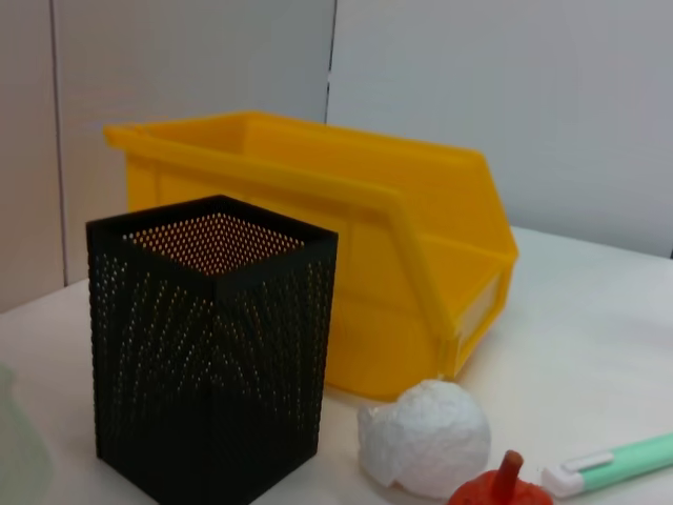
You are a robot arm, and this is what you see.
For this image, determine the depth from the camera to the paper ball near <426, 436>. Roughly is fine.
27cm.
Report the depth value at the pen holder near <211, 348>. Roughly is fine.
22cm.
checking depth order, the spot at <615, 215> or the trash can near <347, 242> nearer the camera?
The trash can near <347, 242>.
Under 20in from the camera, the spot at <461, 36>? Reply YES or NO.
NO.
